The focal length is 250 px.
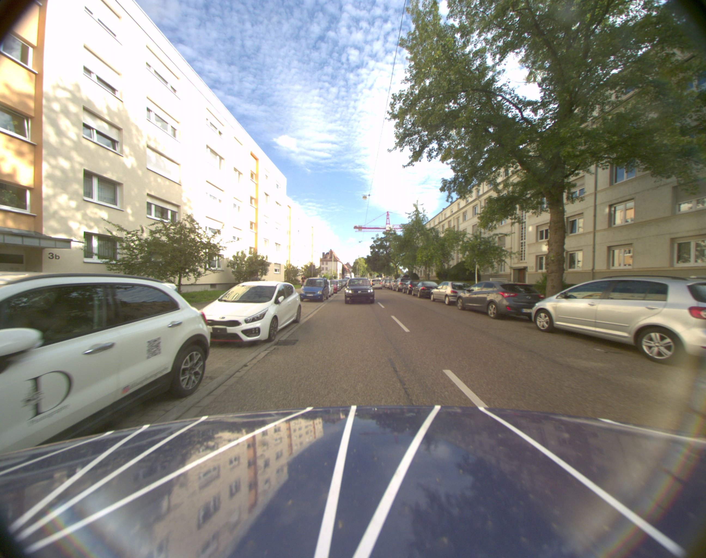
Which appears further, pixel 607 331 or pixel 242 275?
pixel 242 275

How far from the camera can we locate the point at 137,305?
2.82m

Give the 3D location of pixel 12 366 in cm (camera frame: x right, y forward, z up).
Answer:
(-211, 153, -52)

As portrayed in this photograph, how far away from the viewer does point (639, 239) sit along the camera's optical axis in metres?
16.1

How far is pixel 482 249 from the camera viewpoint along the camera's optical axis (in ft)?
65.4

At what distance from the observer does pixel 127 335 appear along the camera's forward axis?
2476 millimetres

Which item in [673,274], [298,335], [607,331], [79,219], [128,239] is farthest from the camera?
[673,274]

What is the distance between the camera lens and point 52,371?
5.99 feet

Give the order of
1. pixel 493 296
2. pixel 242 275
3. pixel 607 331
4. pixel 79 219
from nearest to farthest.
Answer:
1. pixel 607 331
2. pixel 493 296
3. pixel 79 219
4. pixel 242 275

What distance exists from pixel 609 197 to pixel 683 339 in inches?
810

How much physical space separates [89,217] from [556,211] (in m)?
22.1

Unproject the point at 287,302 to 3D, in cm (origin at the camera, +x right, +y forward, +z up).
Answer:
(-209, 778, -65)

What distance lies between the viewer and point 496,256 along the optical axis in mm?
19045

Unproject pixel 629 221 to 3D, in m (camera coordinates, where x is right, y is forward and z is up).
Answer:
(18.70, 16.86, 4.07)

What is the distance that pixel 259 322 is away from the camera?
5701 millimetres

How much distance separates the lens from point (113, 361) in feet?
7.35

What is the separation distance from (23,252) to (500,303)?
58.8 feet

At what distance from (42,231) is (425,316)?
1540 cm

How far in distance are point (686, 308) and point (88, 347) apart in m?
8.09

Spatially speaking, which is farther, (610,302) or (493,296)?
(493,296)

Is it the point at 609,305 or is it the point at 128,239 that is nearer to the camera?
the point at 609,305

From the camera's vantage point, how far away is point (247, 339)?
5331 mm

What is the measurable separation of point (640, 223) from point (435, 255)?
59.3 feet
